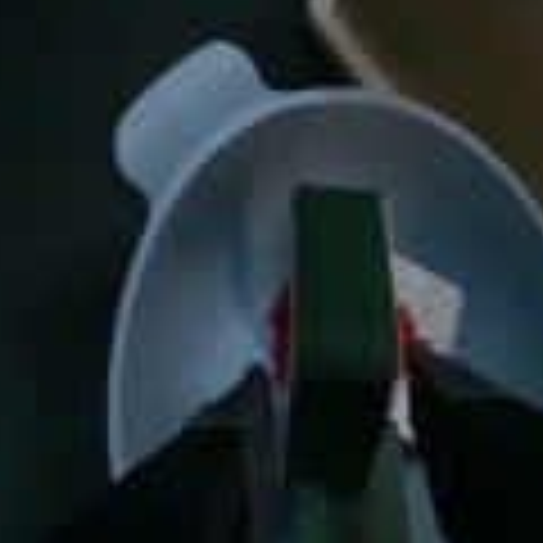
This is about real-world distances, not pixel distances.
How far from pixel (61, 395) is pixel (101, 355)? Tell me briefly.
Estimated: 1.4 cm.

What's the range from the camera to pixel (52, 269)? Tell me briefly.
Close to 21.4 cm.

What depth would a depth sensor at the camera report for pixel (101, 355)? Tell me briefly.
It's 21.0 cm away.

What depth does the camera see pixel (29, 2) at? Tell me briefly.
The camera is 23.2 cm from pixel (29, 2).

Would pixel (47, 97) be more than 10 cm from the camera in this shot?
yep

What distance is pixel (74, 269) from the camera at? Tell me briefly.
Estimated at 21.4 cm.

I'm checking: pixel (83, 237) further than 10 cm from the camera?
yep

